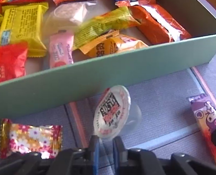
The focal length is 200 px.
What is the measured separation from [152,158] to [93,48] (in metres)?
0.14

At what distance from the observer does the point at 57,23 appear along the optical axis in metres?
0.21

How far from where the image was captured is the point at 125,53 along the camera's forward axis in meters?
0.16

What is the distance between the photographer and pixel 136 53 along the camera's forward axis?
6.56 inches

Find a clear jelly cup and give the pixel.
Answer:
[113,114]

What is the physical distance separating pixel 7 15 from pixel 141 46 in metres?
0.17

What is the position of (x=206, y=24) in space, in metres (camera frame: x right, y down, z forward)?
(0.136, -0.088, 0.241)

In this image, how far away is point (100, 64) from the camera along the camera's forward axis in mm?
158

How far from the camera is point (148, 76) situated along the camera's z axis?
0.21 meters

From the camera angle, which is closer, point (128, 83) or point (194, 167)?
point (194, 167)

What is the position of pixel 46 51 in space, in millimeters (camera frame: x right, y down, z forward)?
(-66, -40, 208)

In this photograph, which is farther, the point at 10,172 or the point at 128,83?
the point at 128,83

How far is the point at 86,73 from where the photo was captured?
16.1 centimetres

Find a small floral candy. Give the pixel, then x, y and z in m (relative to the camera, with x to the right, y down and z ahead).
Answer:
(30, 141), at (-0.064, 0.045, 0.153)

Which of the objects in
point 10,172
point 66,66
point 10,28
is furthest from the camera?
point 10,28

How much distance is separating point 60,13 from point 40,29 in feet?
0.10

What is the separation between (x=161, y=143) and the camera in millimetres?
184

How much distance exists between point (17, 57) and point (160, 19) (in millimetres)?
183

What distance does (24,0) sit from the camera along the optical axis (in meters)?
0.24
